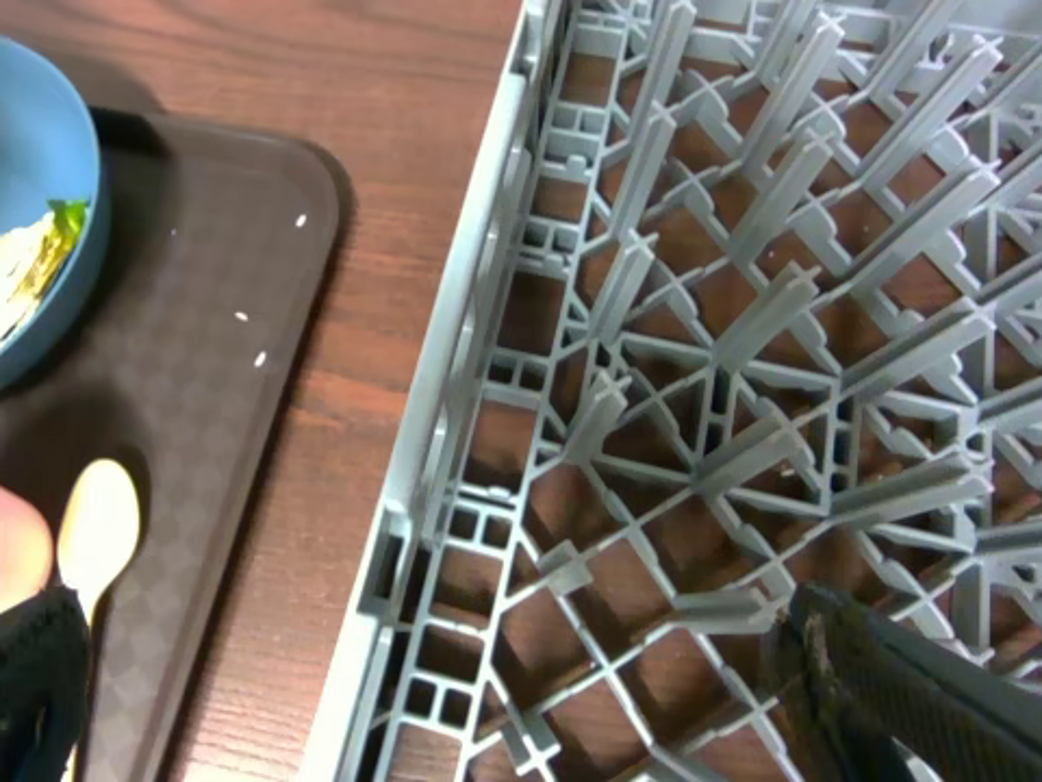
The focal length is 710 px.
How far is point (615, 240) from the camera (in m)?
0.321
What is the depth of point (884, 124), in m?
0.335
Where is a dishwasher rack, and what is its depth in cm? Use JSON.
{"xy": [710, 313], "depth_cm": 31.1}
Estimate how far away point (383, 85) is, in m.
0.377
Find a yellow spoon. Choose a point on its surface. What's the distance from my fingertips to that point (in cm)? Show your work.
Where the fingertips would meet: at (419, 647), depth ≈ 9.5 cm
Yellow spoon: at (96, 544), depth ≈ 29.3 cm
Ahead = object depth - fingertip depth = 29.3 - 9.5 = 19.8 cm
Right of the fingertips ≈ -13.5 cm
Down from the fingertips ≈ 3.0 cm
Distance = √(ahead² + right² + down²) = √(19.8² + (-13.5)² + 3.0²) = 24.2 cm
